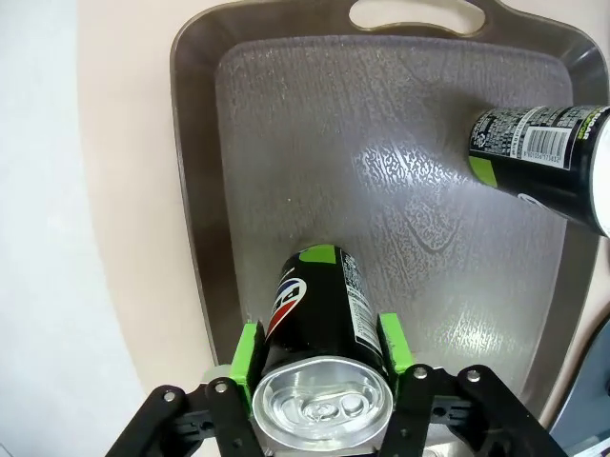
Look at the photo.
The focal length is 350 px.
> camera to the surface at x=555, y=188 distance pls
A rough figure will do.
112 millimeters.
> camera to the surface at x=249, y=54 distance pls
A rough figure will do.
188 millimeters.
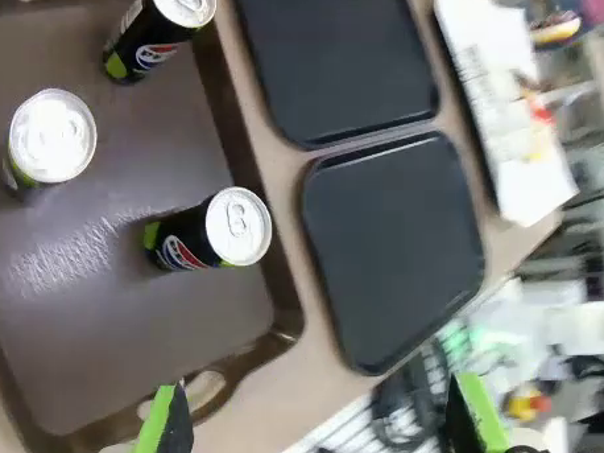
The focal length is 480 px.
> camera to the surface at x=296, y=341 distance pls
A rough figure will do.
455 millimeters.
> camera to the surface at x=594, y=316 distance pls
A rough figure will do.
833 millimeters.
